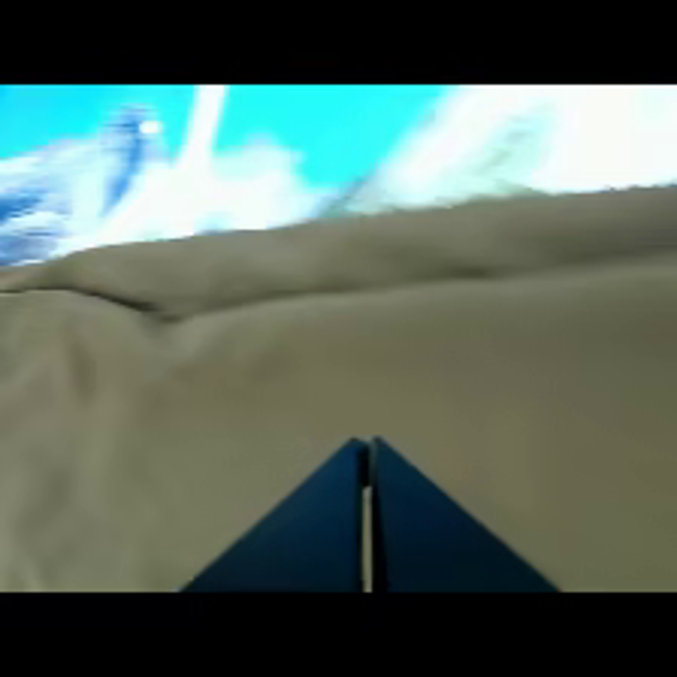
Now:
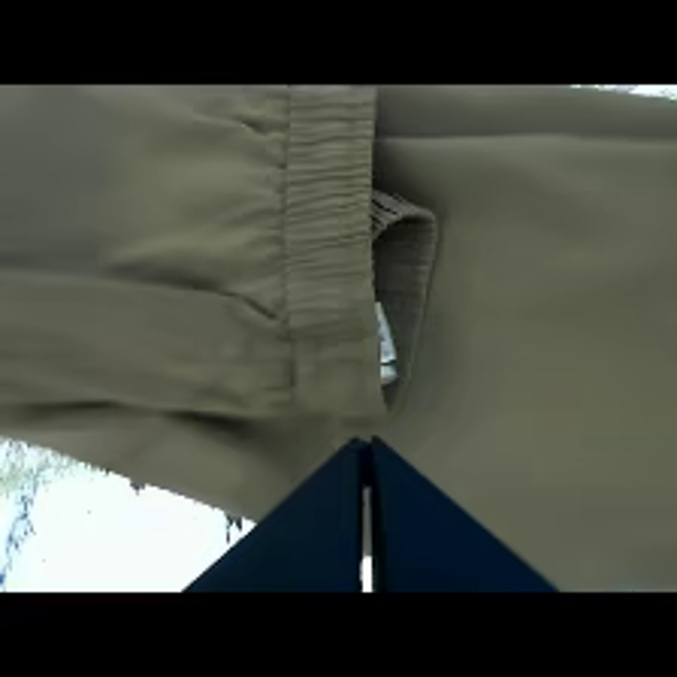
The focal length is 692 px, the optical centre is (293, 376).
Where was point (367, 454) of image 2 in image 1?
on the gripper
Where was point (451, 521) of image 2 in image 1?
on the gripper
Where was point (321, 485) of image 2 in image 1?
on the gripper
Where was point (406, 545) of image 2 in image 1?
on the gripper
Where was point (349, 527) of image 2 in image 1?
on the gripper
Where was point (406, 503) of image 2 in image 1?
on the gripper
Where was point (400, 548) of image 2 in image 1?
on the gripper
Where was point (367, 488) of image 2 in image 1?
on the gripper
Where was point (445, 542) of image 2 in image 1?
on the gripper
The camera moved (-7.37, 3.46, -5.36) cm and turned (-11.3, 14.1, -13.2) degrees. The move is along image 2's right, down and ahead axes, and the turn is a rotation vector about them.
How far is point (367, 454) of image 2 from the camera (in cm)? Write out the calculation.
In image 1: it moves with the camera, so can't triangulate
Depth ≈ 15.3 cm
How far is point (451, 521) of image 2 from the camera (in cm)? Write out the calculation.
In image 1: it moves with the camera, so can't triangulate
Depth ≈ 12.0 cm
